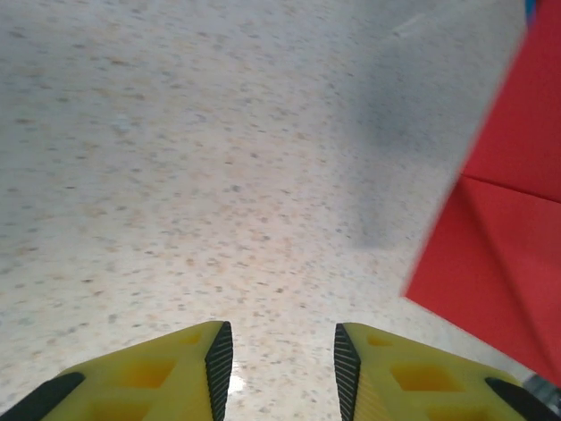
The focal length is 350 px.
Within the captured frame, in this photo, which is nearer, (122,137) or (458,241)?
(122,137)

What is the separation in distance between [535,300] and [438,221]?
2.44 inches

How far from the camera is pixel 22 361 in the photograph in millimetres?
145

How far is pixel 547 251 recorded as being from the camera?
171mm

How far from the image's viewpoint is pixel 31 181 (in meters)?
0.149

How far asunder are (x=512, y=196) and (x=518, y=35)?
55.5cm

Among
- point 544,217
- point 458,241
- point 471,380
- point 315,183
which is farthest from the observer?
point 315,183

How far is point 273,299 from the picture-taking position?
9.03 inches

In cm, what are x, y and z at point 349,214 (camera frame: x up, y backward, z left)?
(-0.3, -28.1, -5.6)

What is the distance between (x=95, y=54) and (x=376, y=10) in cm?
25.7

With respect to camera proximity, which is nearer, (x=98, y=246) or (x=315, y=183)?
(x=98, y=246)

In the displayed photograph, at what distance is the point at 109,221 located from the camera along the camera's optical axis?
169 millimetres

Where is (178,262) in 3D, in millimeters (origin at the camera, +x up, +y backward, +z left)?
(-28, -189, 56)

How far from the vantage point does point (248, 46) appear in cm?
22.5

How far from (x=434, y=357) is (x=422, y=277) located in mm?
163

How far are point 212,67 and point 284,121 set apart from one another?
2.37 inches

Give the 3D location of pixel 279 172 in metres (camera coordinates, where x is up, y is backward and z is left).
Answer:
(0.026, -0.237, 0.001)

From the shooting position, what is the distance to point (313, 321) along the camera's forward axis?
0.825 feet

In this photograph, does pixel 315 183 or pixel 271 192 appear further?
pixel 315 183

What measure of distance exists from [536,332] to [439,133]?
0.837 ft

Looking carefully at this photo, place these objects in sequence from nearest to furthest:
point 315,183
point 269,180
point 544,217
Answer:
point 544,217 < point 269,180 < point 315,183

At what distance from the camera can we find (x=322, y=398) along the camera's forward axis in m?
0.254

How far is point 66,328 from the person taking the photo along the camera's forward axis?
155 mm
